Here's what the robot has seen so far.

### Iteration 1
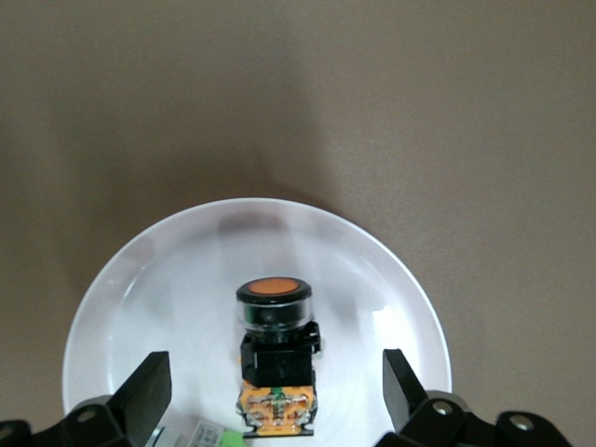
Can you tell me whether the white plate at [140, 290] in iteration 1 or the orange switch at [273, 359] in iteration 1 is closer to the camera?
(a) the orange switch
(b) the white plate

a

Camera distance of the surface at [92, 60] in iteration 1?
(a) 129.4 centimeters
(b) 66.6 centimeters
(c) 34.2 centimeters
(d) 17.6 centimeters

d


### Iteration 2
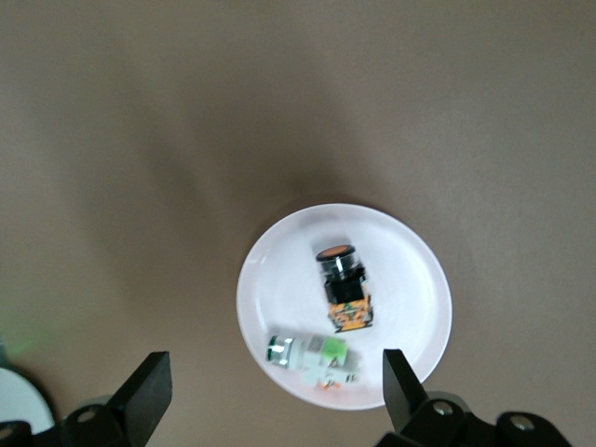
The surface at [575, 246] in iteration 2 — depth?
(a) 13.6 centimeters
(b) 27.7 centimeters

b

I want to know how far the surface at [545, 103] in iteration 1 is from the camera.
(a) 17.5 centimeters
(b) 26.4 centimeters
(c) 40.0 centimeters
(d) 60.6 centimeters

a

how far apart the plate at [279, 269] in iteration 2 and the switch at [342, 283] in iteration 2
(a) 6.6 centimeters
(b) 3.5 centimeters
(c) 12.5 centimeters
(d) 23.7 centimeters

a

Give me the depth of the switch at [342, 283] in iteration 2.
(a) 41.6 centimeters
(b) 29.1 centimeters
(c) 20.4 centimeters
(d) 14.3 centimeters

b

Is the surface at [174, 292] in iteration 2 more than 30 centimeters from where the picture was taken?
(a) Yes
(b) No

a

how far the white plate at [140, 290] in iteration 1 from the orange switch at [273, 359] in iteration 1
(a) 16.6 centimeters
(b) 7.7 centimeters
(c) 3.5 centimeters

b

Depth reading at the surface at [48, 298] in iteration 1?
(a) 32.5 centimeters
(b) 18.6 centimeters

b

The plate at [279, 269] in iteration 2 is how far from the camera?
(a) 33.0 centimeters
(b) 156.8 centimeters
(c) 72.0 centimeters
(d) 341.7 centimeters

a

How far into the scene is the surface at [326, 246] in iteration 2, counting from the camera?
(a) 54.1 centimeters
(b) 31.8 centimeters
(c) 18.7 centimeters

b

